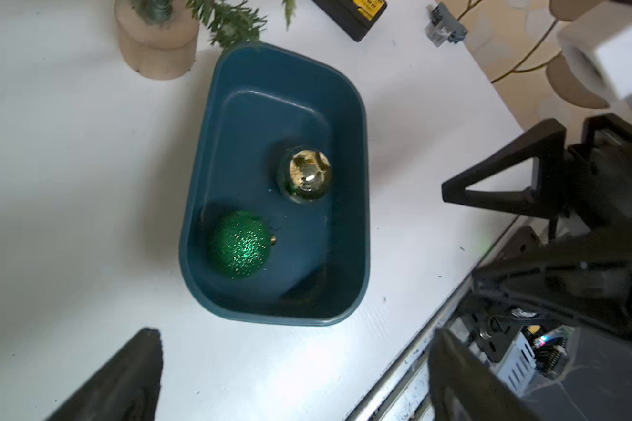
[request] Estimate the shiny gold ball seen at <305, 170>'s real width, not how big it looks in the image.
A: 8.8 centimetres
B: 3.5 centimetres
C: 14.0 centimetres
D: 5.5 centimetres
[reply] D
